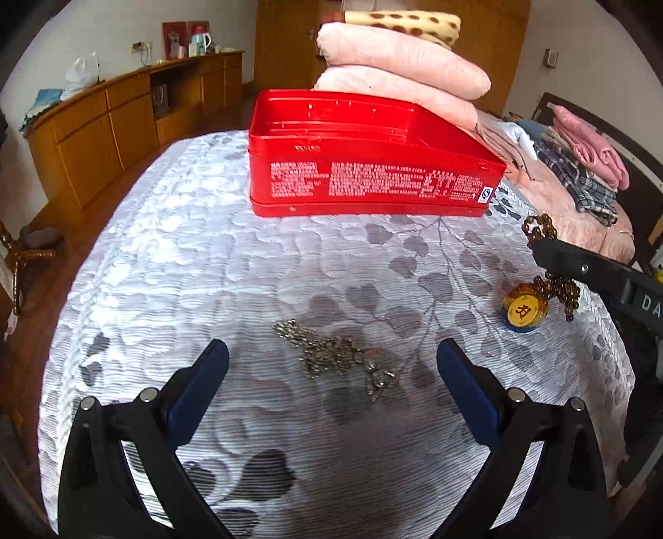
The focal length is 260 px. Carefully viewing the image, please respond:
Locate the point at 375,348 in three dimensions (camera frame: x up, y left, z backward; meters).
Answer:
(-0.042, -0.024, -0.137)

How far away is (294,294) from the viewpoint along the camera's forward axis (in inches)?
6.08

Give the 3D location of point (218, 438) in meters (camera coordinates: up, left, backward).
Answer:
(-0.078, 0.054, -0.092)

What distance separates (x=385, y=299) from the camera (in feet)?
0.53

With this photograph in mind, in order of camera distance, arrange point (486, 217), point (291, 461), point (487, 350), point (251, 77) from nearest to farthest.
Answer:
point (291, 461), point (487, 350), point (486, 217), point (251, 77)

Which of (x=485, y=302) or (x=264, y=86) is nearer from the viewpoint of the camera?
(x=485, y=302)

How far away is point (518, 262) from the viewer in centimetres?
20.5

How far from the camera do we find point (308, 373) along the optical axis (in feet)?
0.40

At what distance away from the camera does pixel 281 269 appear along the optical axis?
6.55 inches

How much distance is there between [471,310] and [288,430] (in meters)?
0.14

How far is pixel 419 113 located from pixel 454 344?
14.98 inches

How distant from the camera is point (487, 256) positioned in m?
0.20

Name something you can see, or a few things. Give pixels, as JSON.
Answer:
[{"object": "wooden sideboard", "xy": [115, 120]}, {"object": "silver chain", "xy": [334, 352]}]

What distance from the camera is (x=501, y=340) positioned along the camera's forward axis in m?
0.15

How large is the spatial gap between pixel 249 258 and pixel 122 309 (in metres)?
0.10

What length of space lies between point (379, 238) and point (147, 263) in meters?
0.18

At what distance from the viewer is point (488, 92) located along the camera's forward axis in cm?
223.8

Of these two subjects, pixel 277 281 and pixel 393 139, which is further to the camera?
pixel 393 139
